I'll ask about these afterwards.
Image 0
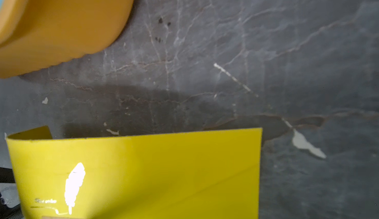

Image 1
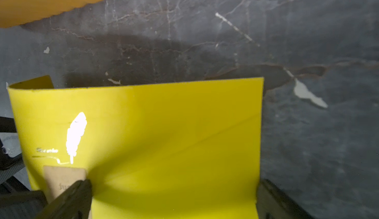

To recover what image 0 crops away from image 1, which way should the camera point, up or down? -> down
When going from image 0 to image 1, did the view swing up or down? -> down
